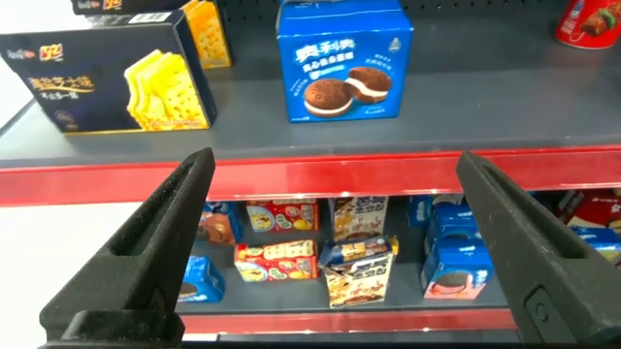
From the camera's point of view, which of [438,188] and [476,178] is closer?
[476,178]

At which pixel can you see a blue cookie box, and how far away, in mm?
(343,61), 270 mm

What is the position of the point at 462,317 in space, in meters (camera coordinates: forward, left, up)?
(0.576, -0.278, -0.255)

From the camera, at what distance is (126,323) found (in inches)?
2.48

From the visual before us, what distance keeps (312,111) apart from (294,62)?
53 millimetres

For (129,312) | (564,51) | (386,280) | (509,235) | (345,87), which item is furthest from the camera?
(386,280)

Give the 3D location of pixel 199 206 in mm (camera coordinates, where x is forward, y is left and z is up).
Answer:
(113, 40, -10)

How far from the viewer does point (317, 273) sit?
0.616 meters

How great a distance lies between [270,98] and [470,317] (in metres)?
0.531

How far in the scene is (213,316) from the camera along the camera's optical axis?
59.8 cm

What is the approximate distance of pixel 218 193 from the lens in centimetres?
30.1

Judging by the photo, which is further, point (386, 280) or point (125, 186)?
point (386, 280)

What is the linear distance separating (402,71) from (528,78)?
0.179m

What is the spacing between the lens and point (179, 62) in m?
0.267

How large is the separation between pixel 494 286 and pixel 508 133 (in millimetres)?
439

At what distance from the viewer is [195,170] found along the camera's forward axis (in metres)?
0.111

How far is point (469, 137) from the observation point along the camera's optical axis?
0.289m

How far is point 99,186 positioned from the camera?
11.65 inches
